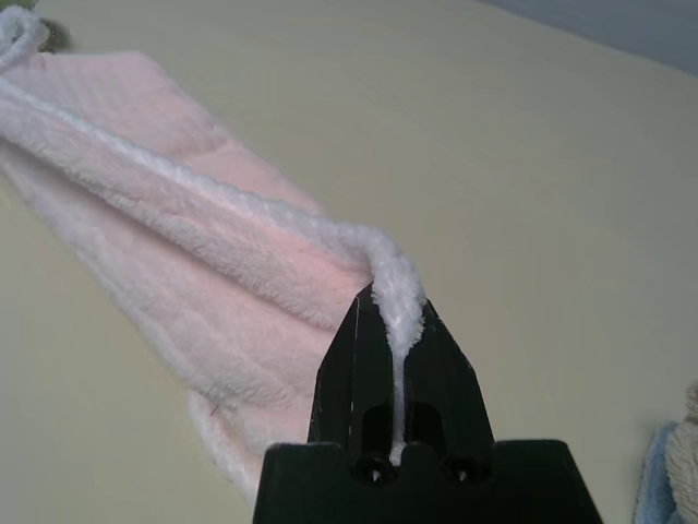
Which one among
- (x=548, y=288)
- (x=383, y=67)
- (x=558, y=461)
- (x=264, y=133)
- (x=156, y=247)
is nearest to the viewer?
(x=558, y=461)

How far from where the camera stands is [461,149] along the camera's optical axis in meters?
0.397

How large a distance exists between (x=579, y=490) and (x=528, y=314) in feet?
0.680

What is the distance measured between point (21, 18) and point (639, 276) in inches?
22.43

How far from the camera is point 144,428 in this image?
171mm

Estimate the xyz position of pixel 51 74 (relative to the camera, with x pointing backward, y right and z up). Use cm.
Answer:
(-35.5, -24.3, 15.7)

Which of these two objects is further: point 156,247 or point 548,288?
point 548,288

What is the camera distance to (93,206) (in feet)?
0.703

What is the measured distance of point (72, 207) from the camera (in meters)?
0.216

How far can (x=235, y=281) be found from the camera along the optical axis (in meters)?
0.190

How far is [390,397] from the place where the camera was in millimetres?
84

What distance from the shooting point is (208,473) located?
16.3 centimetres

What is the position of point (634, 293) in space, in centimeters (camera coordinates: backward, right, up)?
(-28.8, 19.7, -2.1)

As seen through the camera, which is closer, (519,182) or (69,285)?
(69,285)

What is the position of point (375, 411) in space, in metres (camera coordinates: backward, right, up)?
(-0.081, 0.006, -0.028)

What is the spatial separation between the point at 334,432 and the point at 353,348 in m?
0.024

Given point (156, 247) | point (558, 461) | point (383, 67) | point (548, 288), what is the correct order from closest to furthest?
point (558, 461) < point (156, 247) < point (548, 288) < point (383, 67)

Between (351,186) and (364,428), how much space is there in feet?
0.848

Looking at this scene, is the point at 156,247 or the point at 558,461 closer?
the point at 558,461

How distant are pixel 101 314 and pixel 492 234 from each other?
0.819 feet

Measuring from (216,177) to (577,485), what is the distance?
28.5 cm

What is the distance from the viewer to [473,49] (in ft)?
2.102

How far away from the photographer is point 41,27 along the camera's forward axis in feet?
1.328
